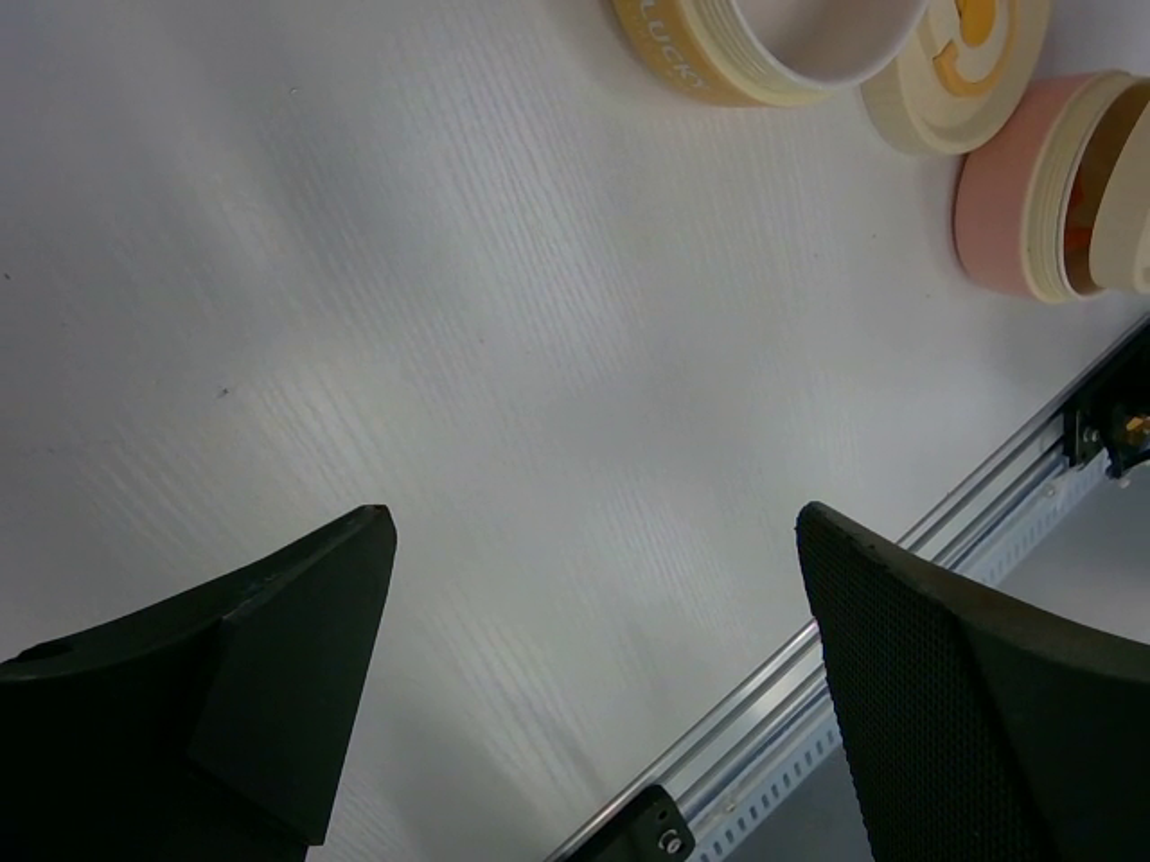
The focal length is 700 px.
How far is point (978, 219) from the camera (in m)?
0.367
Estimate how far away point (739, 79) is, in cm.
22.4
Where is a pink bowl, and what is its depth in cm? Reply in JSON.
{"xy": [996, 187], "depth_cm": 35.5}
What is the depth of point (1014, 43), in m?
0.338
